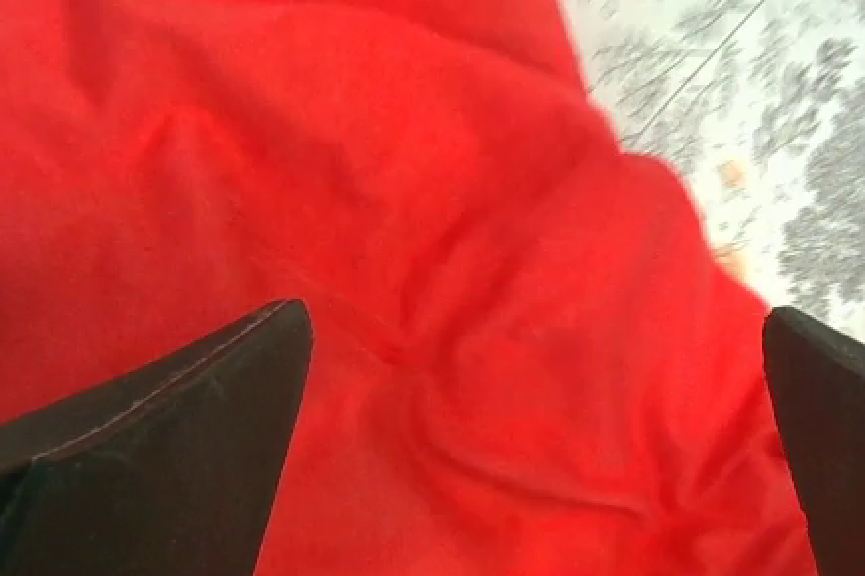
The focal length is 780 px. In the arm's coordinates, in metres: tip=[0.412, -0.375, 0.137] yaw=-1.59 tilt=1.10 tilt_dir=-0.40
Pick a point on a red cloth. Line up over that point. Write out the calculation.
Red cloth: pixel (254, 62)
Spot straight below the gripper: (337, 313)
Error right in the picture ≈ -0.026 m
Error up in the picture ≈ 0.073 m
Picture right, in the arm's axes = (cos(yaw), sin(yaw)) = (cos(-1.59), sin(-1.59)) = (-0.019, -1.000)
Picture up, in the arm's axes = (-sin(yaw), cos(yaw)) = (1.000, -0.019)
Move = error right × picture right + error up × picture up = -0.026 × (-0.019, -1.000) + 0.073 × (1.000, -0.019) = (0.073, 0.025) m
Target = tip + move = (0.412, -0.375) + (0.073, 0.025) = (0.485, -0.350) m
Length of the move = √(0.073² + 0.025²) = 0.077 m
Already lined up (within 0.02 m)? 0.077 ≥ 0.02, so no
